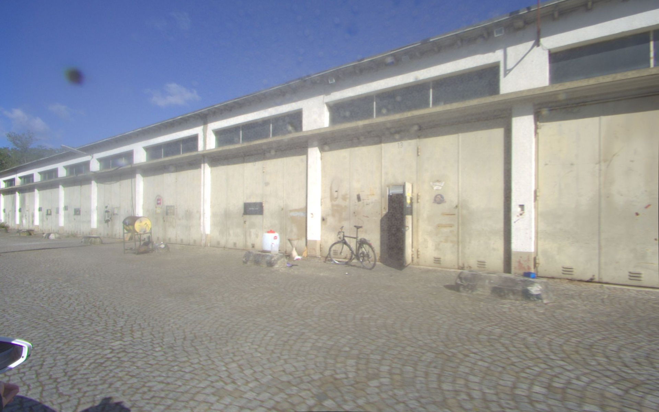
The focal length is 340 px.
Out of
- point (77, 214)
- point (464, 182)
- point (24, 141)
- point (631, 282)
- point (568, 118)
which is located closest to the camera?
point (631, 282)

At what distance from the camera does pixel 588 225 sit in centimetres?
693

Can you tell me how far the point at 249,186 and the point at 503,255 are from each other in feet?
29.8

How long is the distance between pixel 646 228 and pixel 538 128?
8.91 feet

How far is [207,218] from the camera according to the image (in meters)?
14.5

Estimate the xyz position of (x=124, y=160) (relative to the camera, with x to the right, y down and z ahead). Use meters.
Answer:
(-11.86, -2.90, 19.47)

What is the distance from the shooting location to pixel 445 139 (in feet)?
28.3

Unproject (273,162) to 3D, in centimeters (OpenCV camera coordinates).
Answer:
(-208, -174, 1230)

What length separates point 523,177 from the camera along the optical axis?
24.6 ft

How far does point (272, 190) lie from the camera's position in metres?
12.3

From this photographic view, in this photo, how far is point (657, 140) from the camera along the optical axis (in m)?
6.34

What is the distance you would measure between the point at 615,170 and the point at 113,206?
23022 millimetres

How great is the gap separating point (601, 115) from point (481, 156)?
2.33 metres

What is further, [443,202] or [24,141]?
[24,141]

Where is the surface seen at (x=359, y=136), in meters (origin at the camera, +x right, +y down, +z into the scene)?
(0.89, -2.21, 10.20)

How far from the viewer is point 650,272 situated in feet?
20.9

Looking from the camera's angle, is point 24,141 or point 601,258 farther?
point 24,141

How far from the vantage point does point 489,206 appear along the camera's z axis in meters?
8.03

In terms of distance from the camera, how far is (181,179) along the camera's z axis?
15.9 metres

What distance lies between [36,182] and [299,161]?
28.4m

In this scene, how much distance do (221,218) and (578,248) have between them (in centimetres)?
1203

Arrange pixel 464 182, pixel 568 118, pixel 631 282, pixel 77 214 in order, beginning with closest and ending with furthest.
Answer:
pixel 631 282, pixel 568 118, pixel 464 182, pixel 77 214

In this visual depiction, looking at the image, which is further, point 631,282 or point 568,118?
point 568,118
